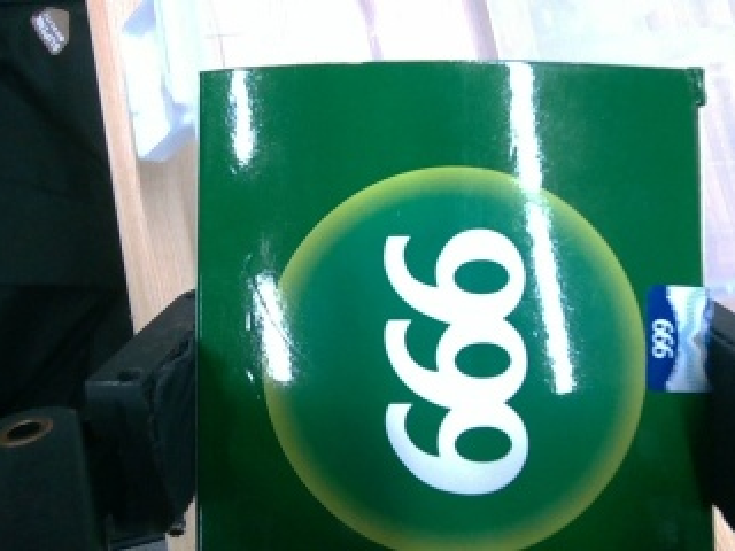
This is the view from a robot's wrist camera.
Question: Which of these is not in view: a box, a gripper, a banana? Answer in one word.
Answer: Banana

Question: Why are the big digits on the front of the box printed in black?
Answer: They aren't black; the big digits are printed in white.

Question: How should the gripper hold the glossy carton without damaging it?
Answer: Grip it by two opposite sides with gentle, even pressure so the carton doesn't crush or slip.

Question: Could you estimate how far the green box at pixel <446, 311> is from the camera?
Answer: approximately 0.070 m

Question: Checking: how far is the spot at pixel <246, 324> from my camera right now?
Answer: approximately 0.072 m

